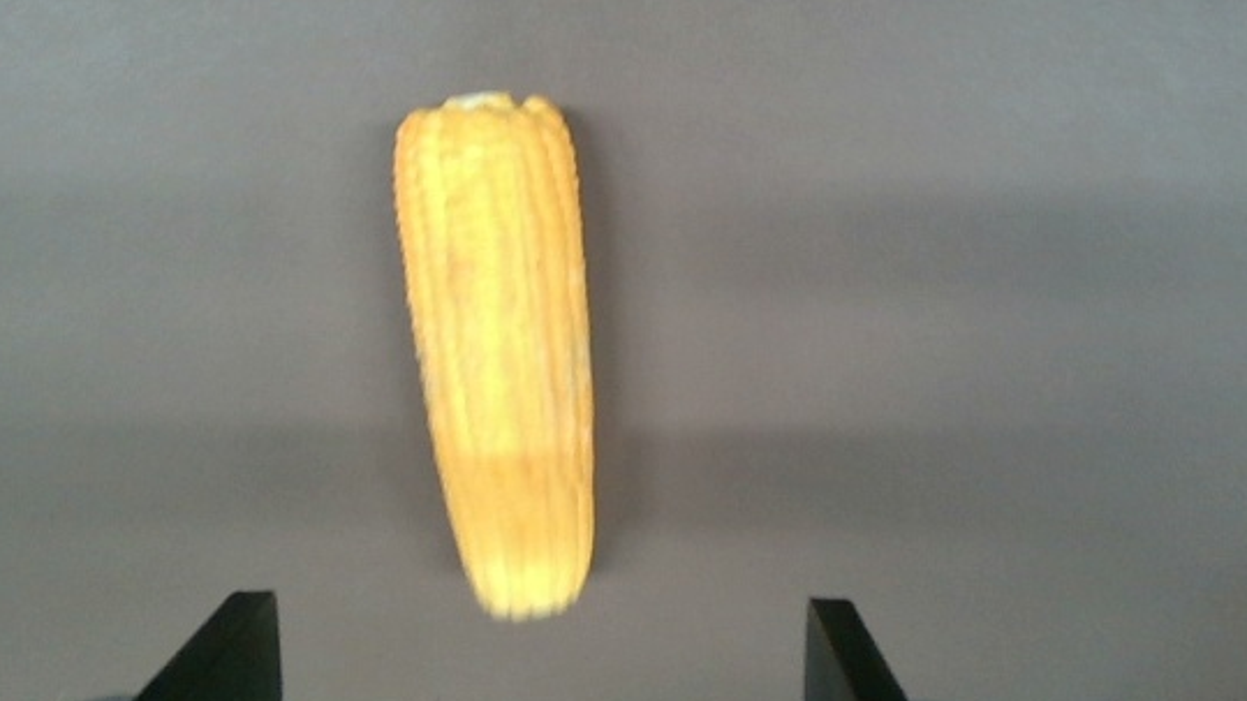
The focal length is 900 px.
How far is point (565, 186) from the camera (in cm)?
24.4
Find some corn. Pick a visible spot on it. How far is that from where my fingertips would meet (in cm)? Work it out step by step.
Where the fingertips would meet: pixel (550, 618), depth ~ 16.4 cm
Corn: pixel (482, 163), depth ~ 23.2 cm
Forward = object depth - fingertip depth = 23.2 - 16.4 = 6.8 cm
Right of the fingertips ~ -2.2 cm
Down from the fingertips ~ -9.3 cm
Distance = sqrt(forward**2 + right**2 + down**2) = sqrt(6.8**2 + (-2.2)**2 + (-9.3)**2) = 11.7 cm
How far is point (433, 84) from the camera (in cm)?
27.0
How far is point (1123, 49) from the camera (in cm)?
27.0
